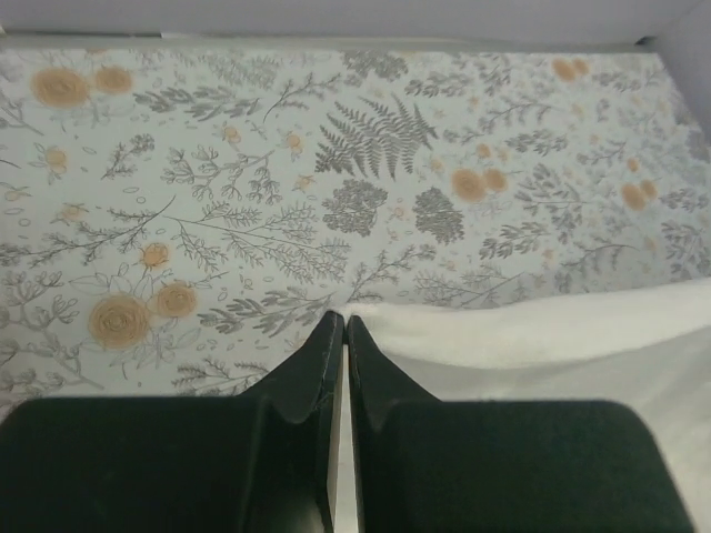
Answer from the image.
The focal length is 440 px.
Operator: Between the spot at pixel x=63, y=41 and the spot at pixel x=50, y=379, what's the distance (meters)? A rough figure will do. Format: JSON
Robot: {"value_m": 0.28}
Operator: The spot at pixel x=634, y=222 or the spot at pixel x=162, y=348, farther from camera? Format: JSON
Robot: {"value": "spot at pixel x=634, y=222"}
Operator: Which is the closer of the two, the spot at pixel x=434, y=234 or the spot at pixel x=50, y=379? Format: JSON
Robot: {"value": "spot at pixel x=50, y=379"}
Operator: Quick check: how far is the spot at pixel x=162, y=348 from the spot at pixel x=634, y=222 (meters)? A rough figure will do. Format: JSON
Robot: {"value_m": 0.57}
